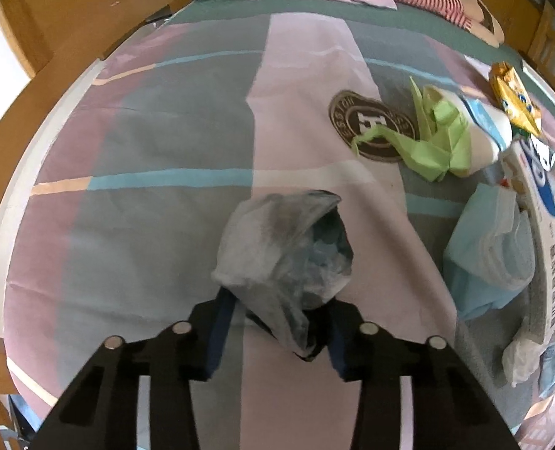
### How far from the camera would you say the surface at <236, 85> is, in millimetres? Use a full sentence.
The depth at the surface at <236, 85> is 200 mm.

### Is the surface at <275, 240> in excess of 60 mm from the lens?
Yes

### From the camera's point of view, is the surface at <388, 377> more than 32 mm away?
Yes

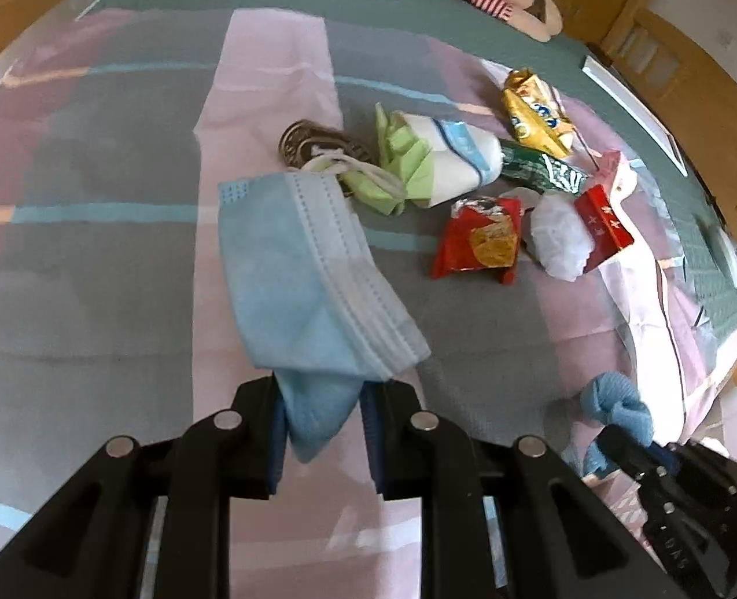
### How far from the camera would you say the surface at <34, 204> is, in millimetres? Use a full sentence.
The depth at the surface at <34, 204> is 165 mm.

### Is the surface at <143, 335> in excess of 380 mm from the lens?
No

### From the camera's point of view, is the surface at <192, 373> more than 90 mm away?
Yes

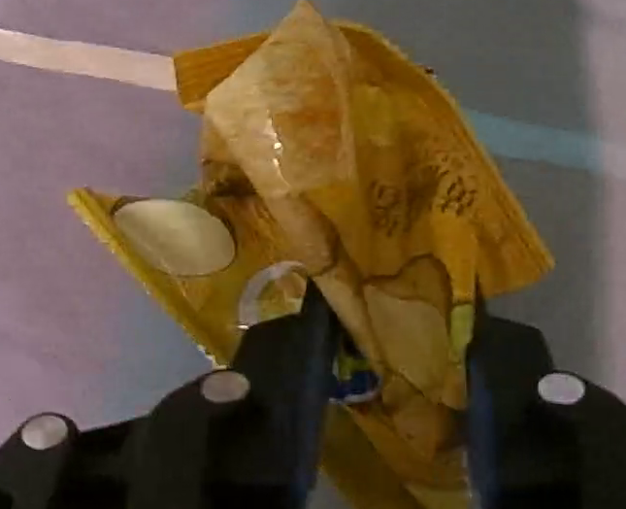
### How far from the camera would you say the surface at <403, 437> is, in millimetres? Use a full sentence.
The depth at the surface at <403, 437> is 106 mm.

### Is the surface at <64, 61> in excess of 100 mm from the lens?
Yes

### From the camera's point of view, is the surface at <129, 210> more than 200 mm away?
No

